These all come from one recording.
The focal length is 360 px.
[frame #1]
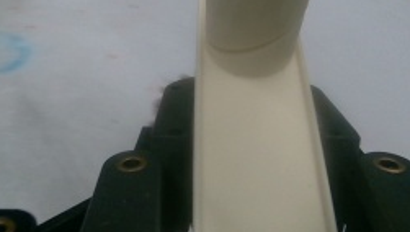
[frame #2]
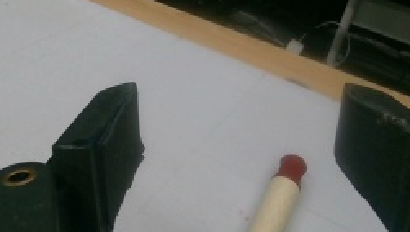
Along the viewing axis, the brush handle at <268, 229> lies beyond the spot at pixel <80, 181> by 17 centimeters.
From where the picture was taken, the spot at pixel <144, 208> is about 26 centimeters away.
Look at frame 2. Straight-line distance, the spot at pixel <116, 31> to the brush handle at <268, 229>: 31 centimeters.
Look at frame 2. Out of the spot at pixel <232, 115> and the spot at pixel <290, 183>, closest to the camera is the spot at pixel <290, 183>.
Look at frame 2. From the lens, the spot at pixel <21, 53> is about 39 centimeters away.
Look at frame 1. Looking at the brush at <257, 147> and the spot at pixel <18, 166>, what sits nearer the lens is the brush at <257, 147>.
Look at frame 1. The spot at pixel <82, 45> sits 27 centimeters from the camera.
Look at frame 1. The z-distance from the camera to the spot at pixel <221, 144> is 8 centimeters.
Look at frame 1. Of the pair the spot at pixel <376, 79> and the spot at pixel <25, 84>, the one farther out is the spot at pixel <376, 79>.
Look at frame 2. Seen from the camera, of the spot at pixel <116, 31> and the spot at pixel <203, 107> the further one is the spot at pixel <116, 31>.
